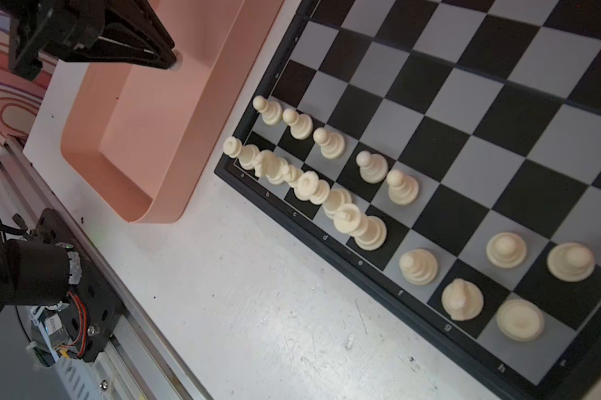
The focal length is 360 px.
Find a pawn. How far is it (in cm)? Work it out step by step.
Position in the image: (571, 258)
Endpoints: (571, 242), (571, 281)
Size in the image = 281 - 242 = 39 px
Real size ~ 1.6 cm
Distance from the camera = focal length * real size / size in the image = 360 * 1.6 / 39 = 14.8 cm
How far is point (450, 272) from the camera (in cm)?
18.6
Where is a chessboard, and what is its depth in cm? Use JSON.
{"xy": [574, 84], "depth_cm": 16.9}
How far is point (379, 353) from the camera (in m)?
0.220
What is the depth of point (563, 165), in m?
0.167
